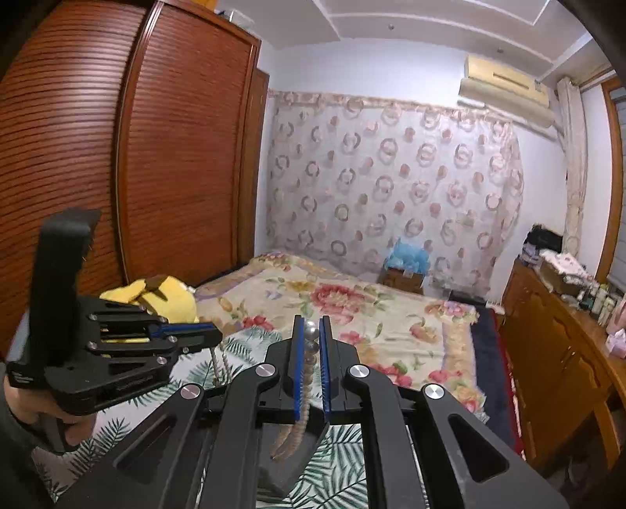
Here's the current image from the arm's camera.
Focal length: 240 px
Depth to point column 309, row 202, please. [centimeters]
215.3 centimeters
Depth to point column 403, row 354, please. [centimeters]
85.5 centimeters
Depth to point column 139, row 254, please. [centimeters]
79.2 centimeters
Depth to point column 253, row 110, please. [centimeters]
175.7 centimeters
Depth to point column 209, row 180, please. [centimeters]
107.5 centimeters
